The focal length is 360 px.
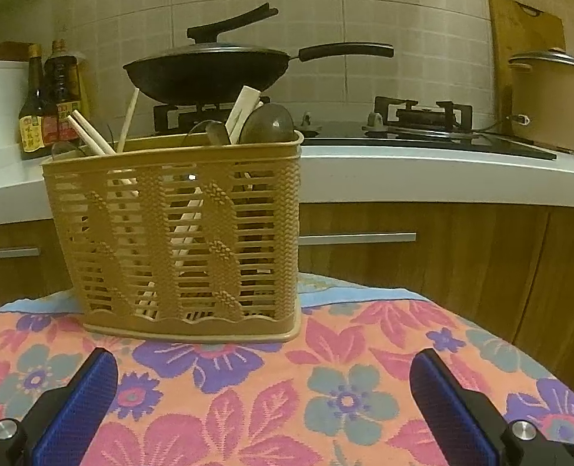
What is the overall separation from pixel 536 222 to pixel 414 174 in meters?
0.22

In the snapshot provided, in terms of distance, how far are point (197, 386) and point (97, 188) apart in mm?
147

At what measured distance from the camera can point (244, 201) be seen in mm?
222

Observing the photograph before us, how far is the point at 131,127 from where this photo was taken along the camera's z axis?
89.9cm

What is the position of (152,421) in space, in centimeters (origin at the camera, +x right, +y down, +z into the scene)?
(-8.0, 11.3, 18.5)

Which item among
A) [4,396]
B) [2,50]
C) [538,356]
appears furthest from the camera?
[2,50]

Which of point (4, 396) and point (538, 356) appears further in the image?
point (538, 356)

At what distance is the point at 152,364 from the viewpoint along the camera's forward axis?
0.23 m

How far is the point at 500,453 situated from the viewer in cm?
5.2

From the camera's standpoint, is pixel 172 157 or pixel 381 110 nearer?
pixel 172 157

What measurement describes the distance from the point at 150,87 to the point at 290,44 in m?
0.45

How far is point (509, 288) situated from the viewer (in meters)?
0.46

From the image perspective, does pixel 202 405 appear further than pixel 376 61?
No

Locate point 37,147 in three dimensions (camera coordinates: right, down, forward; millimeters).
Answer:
(-550, -201, 651)

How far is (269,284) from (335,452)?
121 millimetres

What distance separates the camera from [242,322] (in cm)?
25.7

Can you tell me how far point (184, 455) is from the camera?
165mm

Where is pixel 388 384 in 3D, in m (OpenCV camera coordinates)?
(0.068, 0.098, 0.216)

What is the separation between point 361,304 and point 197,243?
0.15m

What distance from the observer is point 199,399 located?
0.21m

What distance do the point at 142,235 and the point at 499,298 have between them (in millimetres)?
490

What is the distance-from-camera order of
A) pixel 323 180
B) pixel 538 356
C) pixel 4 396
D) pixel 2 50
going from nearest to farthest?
pixel 4 396
pixel 323 180
pixel 538 356
pixel 2 50

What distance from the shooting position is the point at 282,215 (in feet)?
0.74
